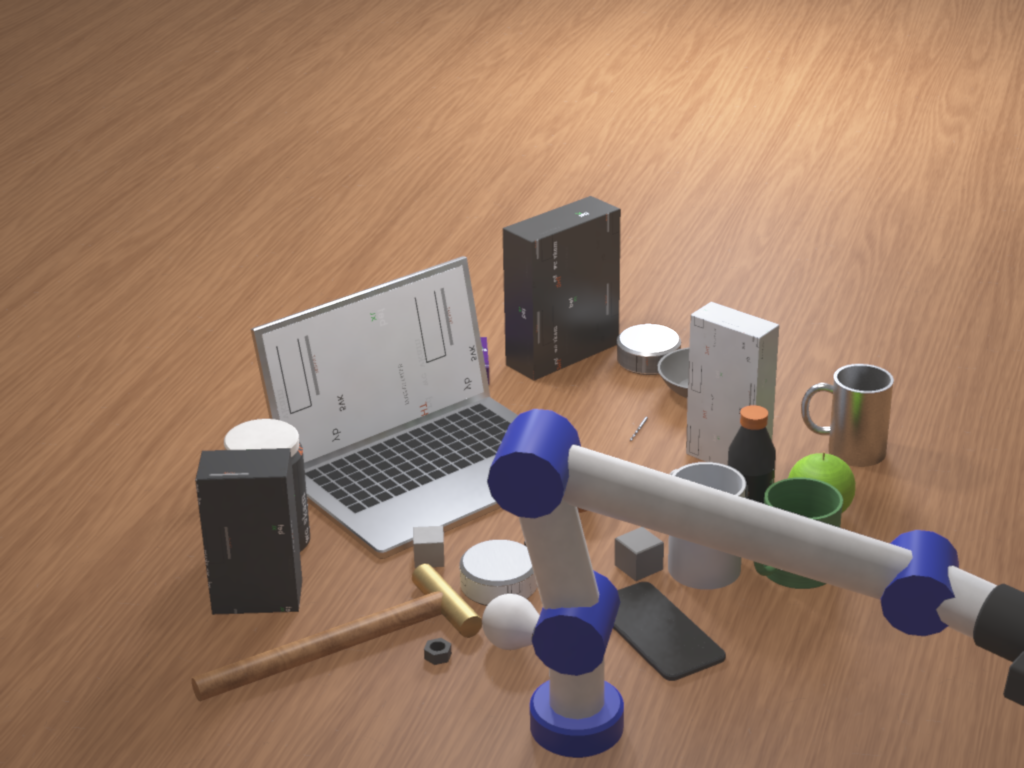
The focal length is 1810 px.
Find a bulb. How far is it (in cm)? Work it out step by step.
Pixel: (510, 622)
Opposite edges: (503, 649), (516, 595)
Size in pixels = √((516 - 503)² + (649 - 595)²) = 56 px
True size ≈ 5.6 cm
Distance = focal length × true size / size in pixels = 1810 × 5.6 / 56 = 181.0 cm
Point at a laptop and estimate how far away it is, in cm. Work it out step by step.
Pixel: (389, 405)
Opposite edges: (353, 294), (432, 525)
Size in pixels = √((432 - 353)² + (525 - 294)²) = 244 px
True size ≈ 30.4 cm
Distance = focal length × true size / size in pixels = 1810 × 30.4 / 244 = 225.5 cm
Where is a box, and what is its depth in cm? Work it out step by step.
Pixel: (727, 377)
Opposite edges: (688, 382), (775, 385)
Size in pixels = √((775 - 688)² + (385 - 382)²) = 87 px
True size ≈ 10.6 cm
Distance = focal length × true size / size in pixels = 1810 × 10.6 / 87 = 220.5 cm
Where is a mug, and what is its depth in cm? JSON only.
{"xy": [855, 414], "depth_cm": 214.2}
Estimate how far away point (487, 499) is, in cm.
210.6
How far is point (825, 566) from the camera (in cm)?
166.4
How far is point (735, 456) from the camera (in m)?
1.983
